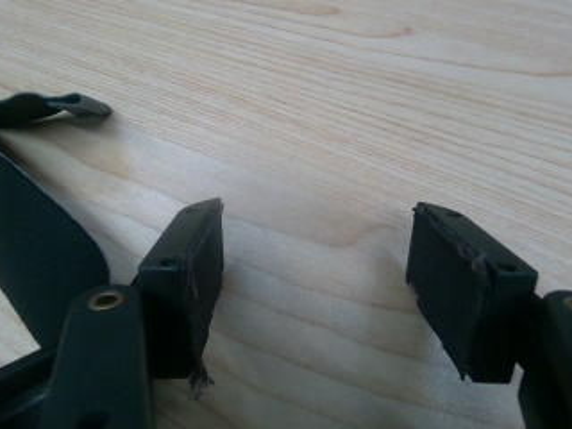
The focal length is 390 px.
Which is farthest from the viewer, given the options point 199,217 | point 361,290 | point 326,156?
point 326,156

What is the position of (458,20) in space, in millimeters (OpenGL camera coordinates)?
(75, 85, -170)

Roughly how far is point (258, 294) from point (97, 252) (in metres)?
0.042

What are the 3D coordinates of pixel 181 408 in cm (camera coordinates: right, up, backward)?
(-2.5, -4.6, -9.2)

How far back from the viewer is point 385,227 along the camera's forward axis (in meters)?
0.118

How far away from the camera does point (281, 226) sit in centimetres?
11.8

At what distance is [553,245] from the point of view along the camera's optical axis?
117 mm

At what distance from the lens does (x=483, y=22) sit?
16.9 centimetres

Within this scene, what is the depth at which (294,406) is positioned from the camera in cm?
9.3

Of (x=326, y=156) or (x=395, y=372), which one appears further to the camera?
(x=326, y=156)

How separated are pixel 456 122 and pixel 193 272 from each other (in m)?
0.114

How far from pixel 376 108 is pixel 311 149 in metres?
0.031

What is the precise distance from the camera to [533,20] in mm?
171

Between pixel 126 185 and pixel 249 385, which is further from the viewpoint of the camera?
pixel 126 185

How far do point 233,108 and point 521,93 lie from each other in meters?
0.109

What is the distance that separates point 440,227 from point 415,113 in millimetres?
74

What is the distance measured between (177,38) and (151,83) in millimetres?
27

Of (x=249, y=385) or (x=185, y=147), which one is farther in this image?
(x=185, y=147)

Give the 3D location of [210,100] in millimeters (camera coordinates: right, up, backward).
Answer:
(-28, 42, -143)

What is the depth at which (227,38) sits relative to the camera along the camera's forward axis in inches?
6.32

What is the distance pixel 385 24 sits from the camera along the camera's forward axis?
167 millimetres

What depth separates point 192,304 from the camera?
0.226ft

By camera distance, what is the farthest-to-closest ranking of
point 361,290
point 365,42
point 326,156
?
point 365,42 → point 326,156 → point 361,290
